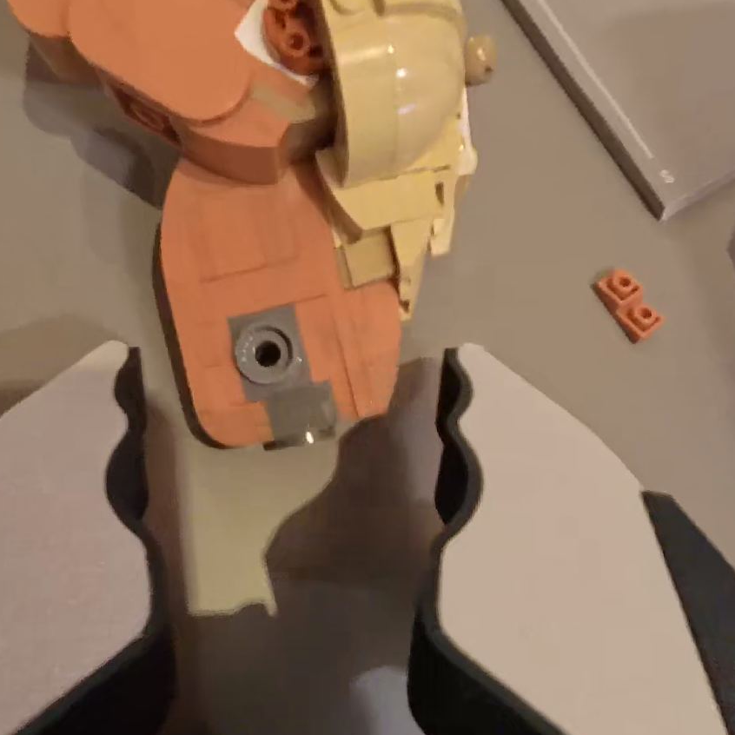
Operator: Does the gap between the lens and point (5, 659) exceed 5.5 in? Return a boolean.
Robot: false
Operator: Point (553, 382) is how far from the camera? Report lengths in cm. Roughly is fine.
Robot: 17 cm
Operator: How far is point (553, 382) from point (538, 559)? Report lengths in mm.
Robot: 87 mm
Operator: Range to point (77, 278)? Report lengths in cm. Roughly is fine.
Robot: 14 cm
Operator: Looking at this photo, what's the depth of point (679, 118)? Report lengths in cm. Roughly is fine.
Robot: 19 cm
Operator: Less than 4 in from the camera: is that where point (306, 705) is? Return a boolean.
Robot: false
